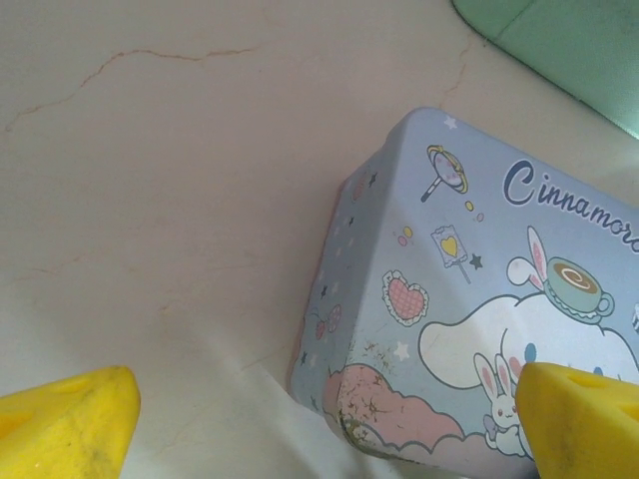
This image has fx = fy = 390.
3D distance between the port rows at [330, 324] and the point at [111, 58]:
port rows not found
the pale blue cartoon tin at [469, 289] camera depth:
143 millimeters
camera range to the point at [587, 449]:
70 millimeters
